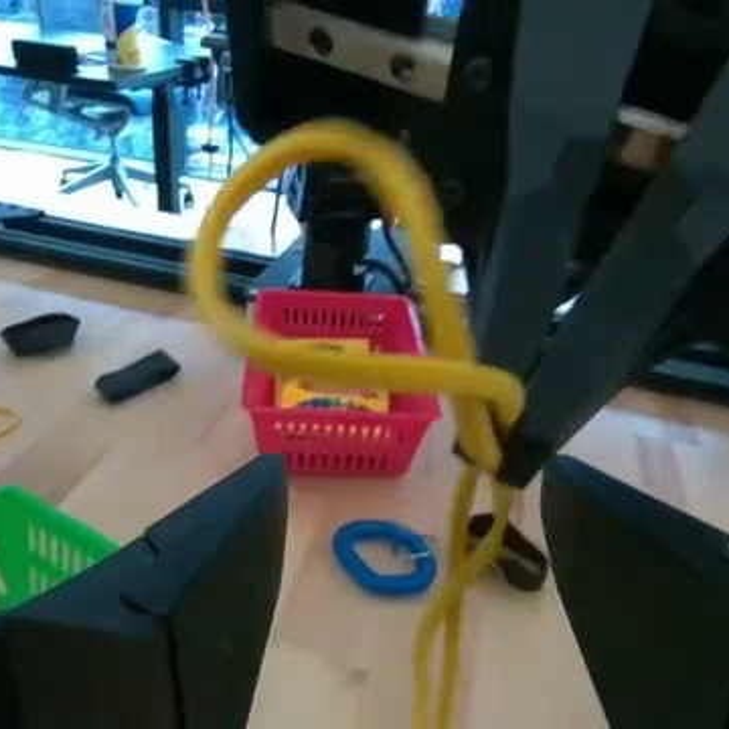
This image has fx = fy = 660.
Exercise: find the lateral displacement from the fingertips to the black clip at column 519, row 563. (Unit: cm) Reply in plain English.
About 7.6 centimetres right, I think.
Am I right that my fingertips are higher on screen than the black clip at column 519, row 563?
Yes.
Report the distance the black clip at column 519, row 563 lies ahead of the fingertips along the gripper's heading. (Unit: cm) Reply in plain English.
19.0 centimetres or so.
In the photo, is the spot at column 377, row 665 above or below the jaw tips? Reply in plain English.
In the photo, the spot at column 377, row 665 is below the jaw tips.
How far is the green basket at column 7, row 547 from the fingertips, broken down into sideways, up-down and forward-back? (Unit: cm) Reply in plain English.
16.7 centimetres left, 12.0 centimetres down and 15.2 centimetres forward.
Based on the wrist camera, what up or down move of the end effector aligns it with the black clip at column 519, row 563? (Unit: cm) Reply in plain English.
Around 15.6 centimetres down, I think.
